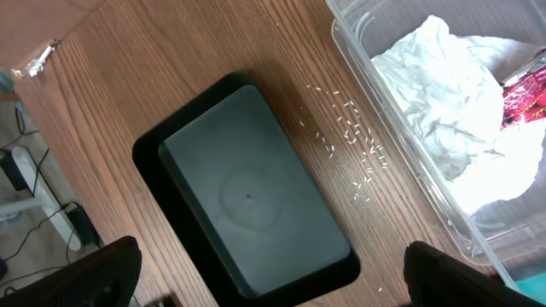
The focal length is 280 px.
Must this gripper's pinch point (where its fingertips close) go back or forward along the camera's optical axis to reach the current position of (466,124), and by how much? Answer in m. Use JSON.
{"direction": "forward", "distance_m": 0.133}

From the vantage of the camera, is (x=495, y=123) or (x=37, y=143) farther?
(x=37, y=143)

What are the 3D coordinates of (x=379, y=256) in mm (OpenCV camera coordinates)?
(128, 124, 336)

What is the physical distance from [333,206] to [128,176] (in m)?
0.295

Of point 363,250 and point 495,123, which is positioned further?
point 363,250

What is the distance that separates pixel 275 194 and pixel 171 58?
22.4cm

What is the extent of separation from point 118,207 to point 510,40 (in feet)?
1.720

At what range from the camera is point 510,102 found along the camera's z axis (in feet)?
0.786

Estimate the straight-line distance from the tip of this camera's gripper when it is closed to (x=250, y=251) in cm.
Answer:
29.4

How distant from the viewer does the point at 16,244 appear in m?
1.686

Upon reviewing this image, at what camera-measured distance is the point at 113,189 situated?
1.354 feet

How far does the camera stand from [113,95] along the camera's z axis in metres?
0.393

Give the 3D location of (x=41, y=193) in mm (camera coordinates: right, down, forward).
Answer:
(-1348, 225, 1588)

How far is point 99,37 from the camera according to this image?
0.387 metres

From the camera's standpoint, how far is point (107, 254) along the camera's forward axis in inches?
3.04

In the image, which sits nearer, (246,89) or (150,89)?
(246,89)

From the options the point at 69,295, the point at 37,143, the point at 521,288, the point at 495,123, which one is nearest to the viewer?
the point at 69,295

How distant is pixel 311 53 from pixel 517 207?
0.921 feet

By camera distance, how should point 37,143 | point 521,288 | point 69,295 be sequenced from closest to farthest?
point 69,295 → point 521,288 → point 37,143

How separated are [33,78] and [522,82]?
613 millimetres

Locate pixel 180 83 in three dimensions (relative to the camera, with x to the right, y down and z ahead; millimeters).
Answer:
(-124, -94, 367)

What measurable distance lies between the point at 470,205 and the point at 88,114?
51.3 cm

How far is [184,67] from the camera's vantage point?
0.363 metres

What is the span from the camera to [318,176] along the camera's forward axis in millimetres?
341

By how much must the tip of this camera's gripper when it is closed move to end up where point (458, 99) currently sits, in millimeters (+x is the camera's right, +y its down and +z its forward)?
(167, -83, 152)

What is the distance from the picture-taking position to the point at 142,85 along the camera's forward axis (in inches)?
15.00

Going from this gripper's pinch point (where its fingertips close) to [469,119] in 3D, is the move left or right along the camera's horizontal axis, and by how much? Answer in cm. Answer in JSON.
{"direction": "right", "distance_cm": 16.6}
